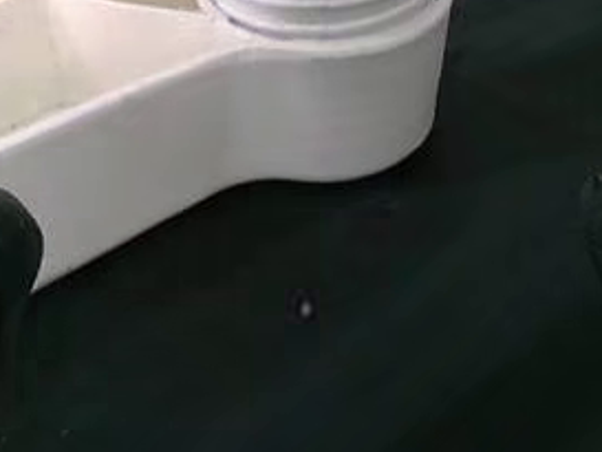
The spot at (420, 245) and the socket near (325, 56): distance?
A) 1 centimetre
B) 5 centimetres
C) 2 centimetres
B) 5 centimetres
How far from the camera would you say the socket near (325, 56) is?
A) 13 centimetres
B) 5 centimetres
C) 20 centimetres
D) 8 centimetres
C) 20 centimetres
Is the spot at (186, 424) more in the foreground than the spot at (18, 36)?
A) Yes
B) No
A) Yes
